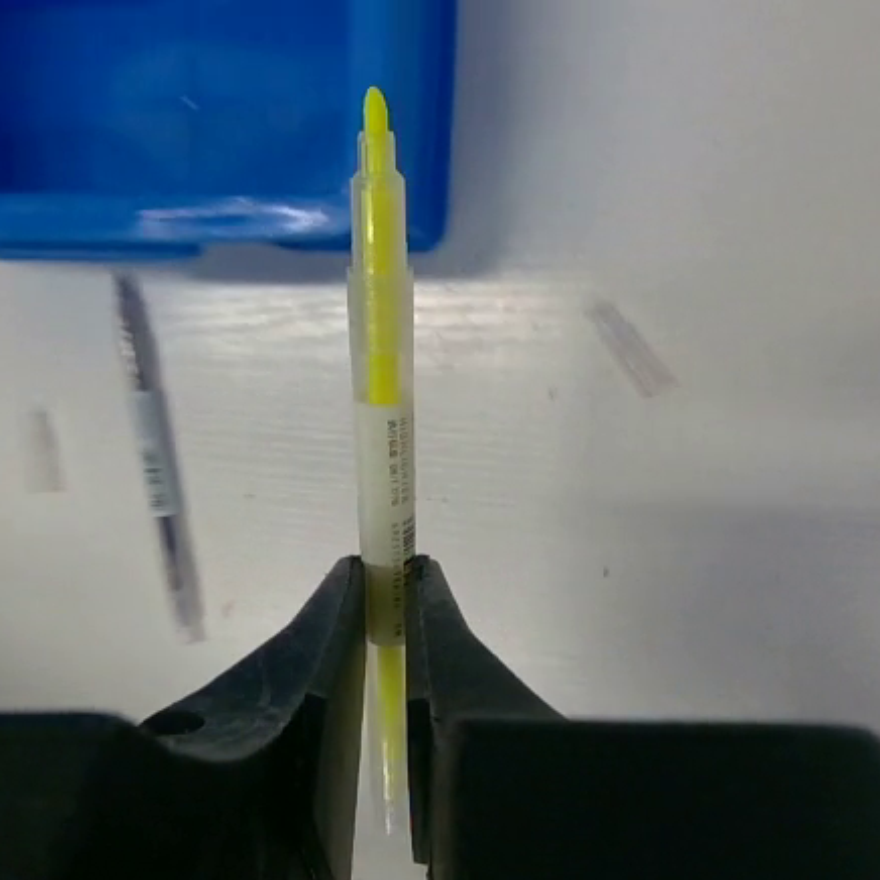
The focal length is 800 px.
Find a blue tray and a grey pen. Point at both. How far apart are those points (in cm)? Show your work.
Blue tray: at (59, 130), depth ~ 29.4 cm
Grey pen: at (140, 352), depth ~ 30.3 cm
Offset in the image plane ~ 8.7 cm
Depth offset = 30.3 - 29.4 = 0.9 cm
Distance = sqrt(offset in the image plane**2 + depth offset**2) = sqrt(8.7**2 + 0.9**2) = 8.7 cm
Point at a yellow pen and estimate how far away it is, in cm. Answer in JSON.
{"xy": [382, 287], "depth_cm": 11.8}
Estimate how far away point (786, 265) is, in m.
0.238
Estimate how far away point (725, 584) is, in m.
0.257
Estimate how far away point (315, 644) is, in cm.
10.0
